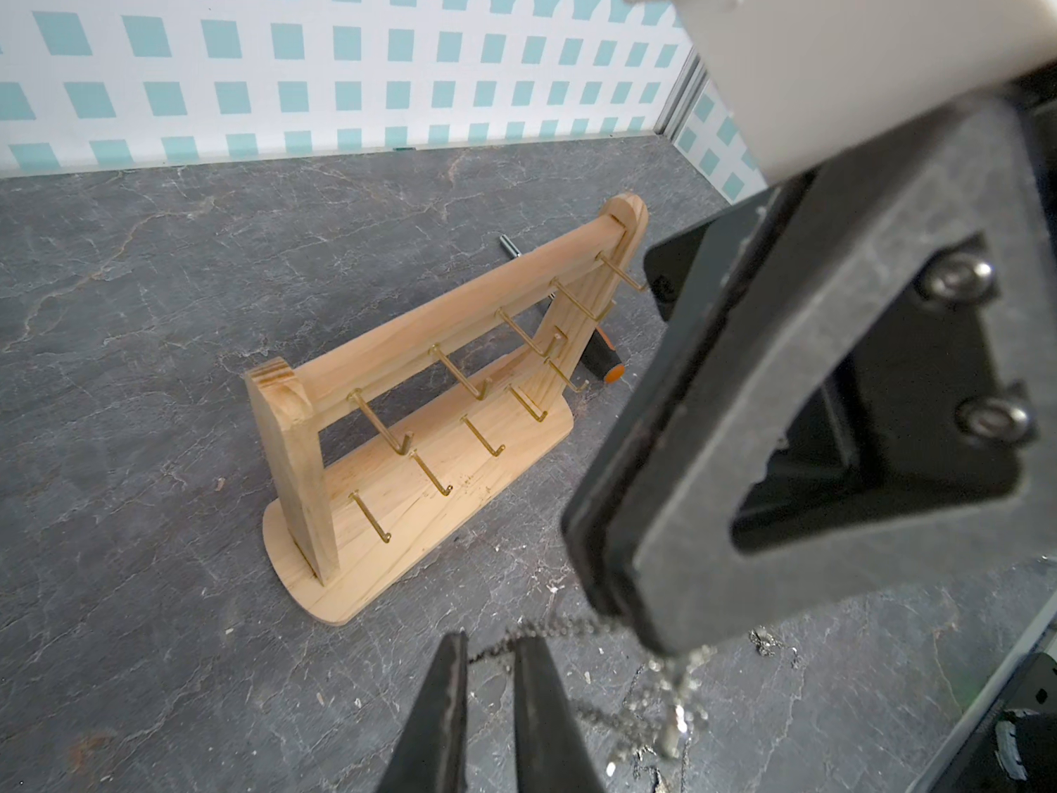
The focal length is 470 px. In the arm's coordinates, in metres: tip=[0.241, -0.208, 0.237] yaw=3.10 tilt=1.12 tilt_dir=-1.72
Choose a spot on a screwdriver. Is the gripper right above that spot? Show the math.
Screwdriver: at (604, 360)
Spot straight below the gripper: (489, 664)
Error right in the picture ≈ 0.150 m
Error up in the picture ≈ 0.266 m
Picture right, in the arm's axes = (cos(yaw), sin(yaw)) = (cos(3.10), sin(3.10)) = (-0.999, 0.042)
Picture up, in the arm's axes = (-sin(yaw), cos(yaw)) = (-0.042, -0.999)
Move = error right × picture right + error up × picture up = 0.150 × (-0.999, 0.042) + 0.266 × (-0.042, -0.999) = (-0.161, -0.259) m
New position = tip + move = (0.241, -0.208) + (-0.161, -0.259) = (0.080, -0.467) m
Length of the move = √((-0.161)² + (-0.259)²) = 0.305 m
Lined up (within 0.02 m)? 0.305 ≥ 0.02, so no
